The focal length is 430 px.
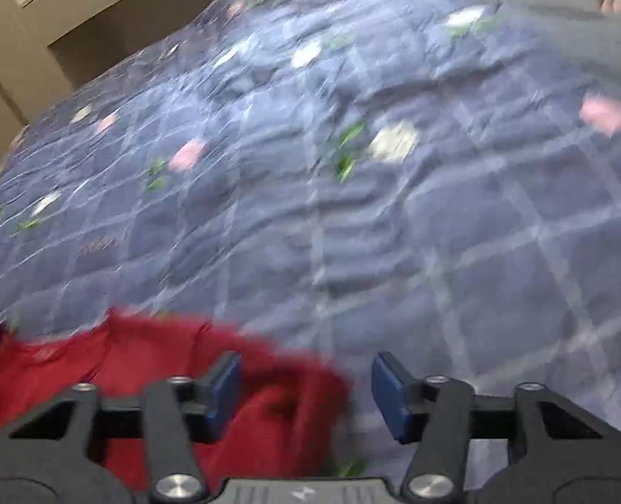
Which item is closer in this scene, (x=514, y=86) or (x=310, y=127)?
(x=514, y=86)

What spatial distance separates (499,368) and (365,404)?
0.067 metres

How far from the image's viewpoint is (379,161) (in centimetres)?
31.6

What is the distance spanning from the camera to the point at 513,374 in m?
0.179

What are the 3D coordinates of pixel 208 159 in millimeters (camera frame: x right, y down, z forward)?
(-106, -97, 437)

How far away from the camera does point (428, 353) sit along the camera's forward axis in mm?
204

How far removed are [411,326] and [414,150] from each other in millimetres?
150

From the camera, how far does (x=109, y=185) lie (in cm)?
51.0

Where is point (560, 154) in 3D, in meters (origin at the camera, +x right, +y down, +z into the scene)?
(0.168, -0.066, 0.251)

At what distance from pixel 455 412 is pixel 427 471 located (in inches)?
0.87

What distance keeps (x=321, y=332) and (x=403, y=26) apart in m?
0.407

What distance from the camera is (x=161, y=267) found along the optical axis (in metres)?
0.349

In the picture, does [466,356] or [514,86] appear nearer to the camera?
[466,356]

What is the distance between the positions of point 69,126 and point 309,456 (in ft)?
2.971

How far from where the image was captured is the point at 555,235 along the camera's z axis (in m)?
0.215

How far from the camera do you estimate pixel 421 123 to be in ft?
1.081

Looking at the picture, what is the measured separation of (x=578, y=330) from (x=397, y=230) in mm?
126

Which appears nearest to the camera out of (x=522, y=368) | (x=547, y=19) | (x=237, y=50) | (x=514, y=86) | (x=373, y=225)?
(x=522, y=368)

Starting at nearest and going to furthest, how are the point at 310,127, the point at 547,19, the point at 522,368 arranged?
the point at 522,368 < the point at 310,127 < the point at 547,19

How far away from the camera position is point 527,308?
0.197m

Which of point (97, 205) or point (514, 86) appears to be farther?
point (97, 205)

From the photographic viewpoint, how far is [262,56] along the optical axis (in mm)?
582

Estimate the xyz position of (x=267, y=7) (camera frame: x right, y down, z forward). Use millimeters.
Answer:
(-81, -463, 722)
